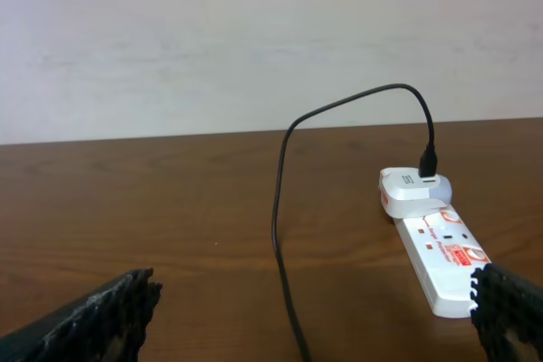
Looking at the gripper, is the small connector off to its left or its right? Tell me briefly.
Horizontally, the small connector is offset from the gripper to the right.

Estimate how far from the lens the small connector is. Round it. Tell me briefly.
From where the picture was taken, the small connector is about 33 centimeters away.

